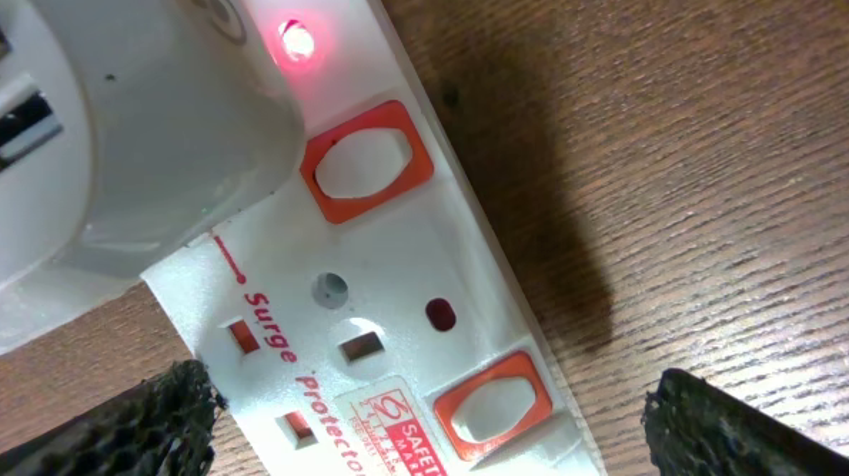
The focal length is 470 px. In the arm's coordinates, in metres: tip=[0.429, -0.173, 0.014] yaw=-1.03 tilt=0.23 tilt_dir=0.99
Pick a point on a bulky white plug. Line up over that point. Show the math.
Bulky white plug: pixel (99, 120)
Going straight down, the gripper lands at: (436, 388)
Gap right in the picture ≈ -0.032 m
Gap up in the picture ≈ 0.054 m
Picture right, in the arm's axes = (cos(yaw), sin(yaw)) = (cos(-1.03), sin(-1.03)) = (0.515, -0.857)
Picture up, in the arm's axes = (-sin(yaw), cos(yaw)) = (0.857, 0.515)
Move = gap right × picture right + gap up × picture up = -0.032 × (0.515, -0.857) + 0.054 × (0.857, 0.515) = (0.030, 0.055) m
Target = tip + move = (0.429, -0.173) + (0.030, 0.055) = (0.459, -0.118) m
Distance to move = √(0.030² + 0.055²) = 0.063 m
Lined up before the move (within 0.02 m)? 0.063 ≥ 0.02, so no
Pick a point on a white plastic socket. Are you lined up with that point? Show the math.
White plastic socket: pixel (413, 318)
Going straight down, the gripper lands at: (436, 388)
Gap right in the picture ≈ -0.004 m
Gap up in the picture ≈ 0.017 m
Picture right, in the arm's axes = (cos(yaw), sin(yaw)) = (cos(-1.03), sin(-1.03)) = (0.515, -0.857)
Picture up, in the arm's axes = (-sin(yaw), cos(yaw)) = (0.857, 0.515)
Move = gap right × picture right + gap up × picture up = -0.004 × (0.515, -0.857) + 0.017 × (0.857, 0.515) = (0.013, 0.012) m
Target = tip + move = (0.429, -0.173) + (0.013, 0.012) = (0.442, -0.161) m
Distance to move = √(0.013² + 0.012²) = 0.018 m
Lined up (within 0.02 m)? 0.018 < 0.02, so yes
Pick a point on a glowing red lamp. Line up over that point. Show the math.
Glowing red lamp: pixel (294, 39)
Going straight down, the gripper lands at: (436, 388)
Gap right in the picture ≈ -0.024 m
Gap up in the picture ≈ 0.067 m
Picture right, in the arm's axes = (cos(yaw), sin(yaw)) = (cos(-1.03), sin(-1.03)) = (0.515, -0.857)
Picture up, in the arm's axes = (-sin(yaw), cos(yaw)) = (0.857, 0.515)
Move = gap right × picture right + gap up × picture up = -0.024 × (0.515, -0.857) + 0.067 × (0.857, 0.515) = (0.045, 0.055) m
Target = tip + move = (0.429, -0.173) + (0.045, 0.055) = (0.474, -0.118) m
Distance to move = √(0.045² + 0.055²) = 0.071 m
Lined up before the move (within 0.02 m)? 0.071 ≥ 0.02, so no
